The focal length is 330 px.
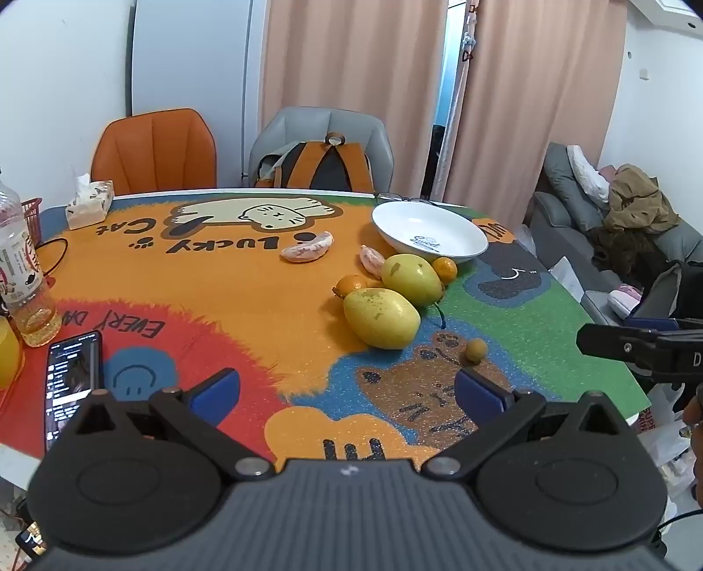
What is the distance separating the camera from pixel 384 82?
146.9cm

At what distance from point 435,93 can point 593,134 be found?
56.56 inches

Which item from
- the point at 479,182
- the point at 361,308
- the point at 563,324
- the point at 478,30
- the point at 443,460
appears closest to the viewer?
the point at 443,460

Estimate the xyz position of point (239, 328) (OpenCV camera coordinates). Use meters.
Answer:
(-0.120, 0.040, 0.344)

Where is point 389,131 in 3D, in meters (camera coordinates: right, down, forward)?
(0.224, -0.882, 1.634)

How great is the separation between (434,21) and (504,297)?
5.524 feet

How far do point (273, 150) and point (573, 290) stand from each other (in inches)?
63.93

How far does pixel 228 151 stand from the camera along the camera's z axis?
114.3cm

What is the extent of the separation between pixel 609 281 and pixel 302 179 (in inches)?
63.40

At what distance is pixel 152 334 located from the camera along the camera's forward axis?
31.4 cm

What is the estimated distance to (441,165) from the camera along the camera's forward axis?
1781mm

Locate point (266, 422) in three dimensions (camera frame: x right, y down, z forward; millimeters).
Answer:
(-71, 111, 259)

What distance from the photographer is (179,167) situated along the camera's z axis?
40.05 inches

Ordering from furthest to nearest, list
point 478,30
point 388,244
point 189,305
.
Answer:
point 478,30 → point 388,244 → point 189,305

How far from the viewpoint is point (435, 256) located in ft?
1.50

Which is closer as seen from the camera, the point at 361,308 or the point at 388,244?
the point at 361,308

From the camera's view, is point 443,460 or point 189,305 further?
point 189,305

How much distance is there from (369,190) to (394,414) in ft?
2.50

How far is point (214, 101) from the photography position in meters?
1.01

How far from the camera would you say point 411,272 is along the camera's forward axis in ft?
1.25

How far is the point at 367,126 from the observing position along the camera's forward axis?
0.99m

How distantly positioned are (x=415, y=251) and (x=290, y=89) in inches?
56.28

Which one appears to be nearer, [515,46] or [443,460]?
[443,460]
